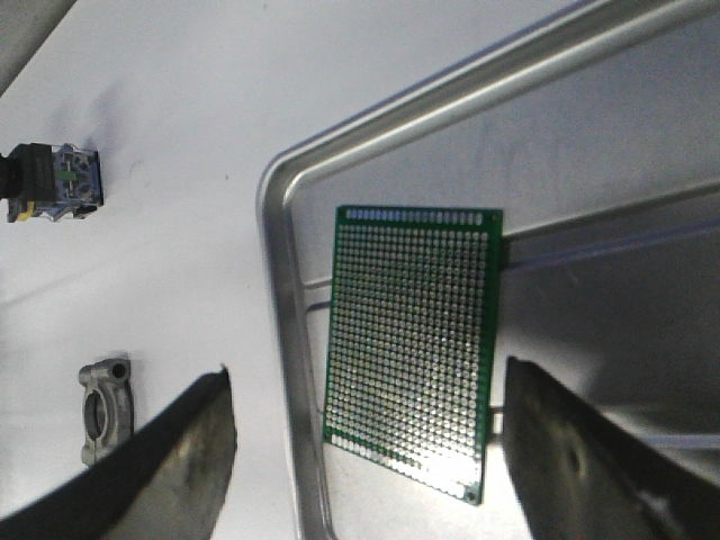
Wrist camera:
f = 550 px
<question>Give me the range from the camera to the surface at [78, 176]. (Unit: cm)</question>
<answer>Its depth is about 30.0 cm.</answer>
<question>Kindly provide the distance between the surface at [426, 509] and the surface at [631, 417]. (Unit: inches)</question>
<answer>My estimate is 2.6 in.</answer>
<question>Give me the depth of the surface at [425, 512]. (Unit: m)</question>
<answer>Close to 0.161 m.</answer>
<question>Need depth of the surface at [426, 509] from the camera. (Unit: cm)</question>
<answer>Around 16.1 cm.</answer>
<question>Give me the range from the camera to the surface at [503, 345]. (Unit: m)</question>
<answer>Close to 0.145 m.</answer>
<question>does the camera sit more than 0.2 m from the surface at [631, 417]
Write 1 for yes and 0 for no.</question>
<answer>0</answer>
